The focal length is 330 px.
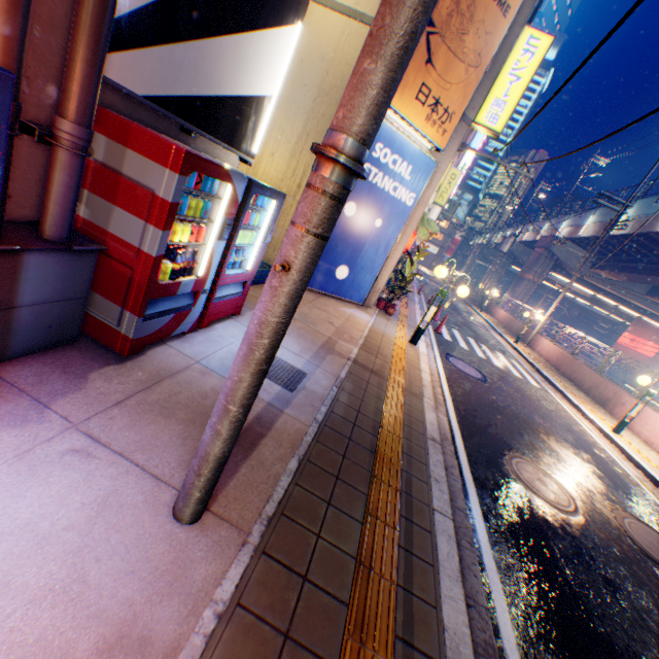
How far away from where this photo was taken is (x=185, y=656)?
162cm

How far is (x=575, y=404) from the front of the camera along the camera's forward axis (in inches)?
472

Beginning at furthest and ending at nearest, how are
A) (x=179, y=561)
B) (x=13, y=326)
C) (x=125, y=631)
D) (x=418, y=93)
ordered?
1. (x=418, y=93)
2. (x=13, y=326)
3. (x=179, y=561)
4. (x=125, y=631)

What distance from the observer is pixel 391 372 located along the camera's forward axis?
21.0ft

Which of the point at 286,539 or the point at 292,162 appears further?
the point at 292,162

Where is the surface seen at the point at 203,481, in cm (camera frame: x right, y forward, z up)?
(-78, 205, -94)

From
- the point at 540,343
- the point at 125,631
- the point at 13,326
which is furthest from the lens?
the point at 540,343

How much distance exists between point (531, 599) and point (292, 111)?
29.7ft

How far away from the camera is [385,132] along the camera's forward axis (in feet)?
25.3

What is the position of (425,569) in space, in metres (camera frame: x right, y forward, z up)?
(0.79, 2.70, -1.97)

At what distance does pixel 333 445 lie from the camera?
11.8 feet

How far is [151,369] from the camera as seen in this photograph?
3383mm

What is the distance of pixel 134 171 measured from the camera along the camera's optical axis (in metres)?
2.82

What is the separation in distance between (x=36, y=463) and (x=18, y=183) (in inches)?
82.0

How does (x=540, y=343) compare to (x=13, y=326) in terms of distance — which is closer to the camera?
(x=13, y=326)

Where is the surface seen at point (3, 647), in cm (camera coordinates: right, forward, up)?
(-139, 140, -135)

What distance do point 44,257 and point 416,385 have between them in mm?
5670

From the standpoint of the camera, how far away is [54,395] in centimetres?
259

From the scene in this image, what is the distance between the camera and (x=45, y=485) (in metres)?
2.01

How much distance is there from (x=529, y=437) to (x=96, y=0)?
356 inches

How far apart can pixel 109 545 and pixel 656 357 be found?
49.7 meters

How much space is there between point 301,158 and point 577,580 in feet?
28.1

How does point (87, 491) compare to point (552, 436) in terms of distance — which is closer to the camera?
point (87, 491)
